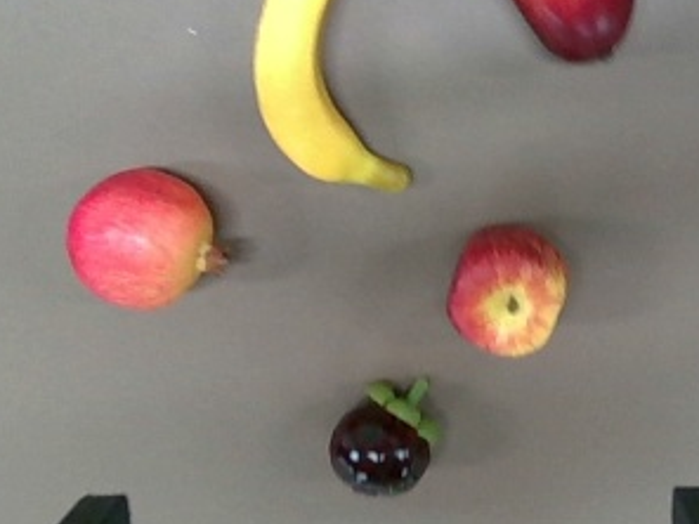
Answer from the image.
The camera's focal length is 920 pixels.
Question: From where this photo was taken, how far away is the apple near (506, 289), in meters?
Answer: Somewhere near 0.498 m.

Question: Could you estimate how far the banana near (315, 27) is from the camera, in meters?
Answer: I'd estimate 0.491 m.

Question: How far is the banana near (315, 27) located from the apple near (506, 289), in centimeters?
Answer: Looks like 17.5 cm.

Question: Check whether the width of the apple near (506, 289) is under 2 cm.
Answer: no

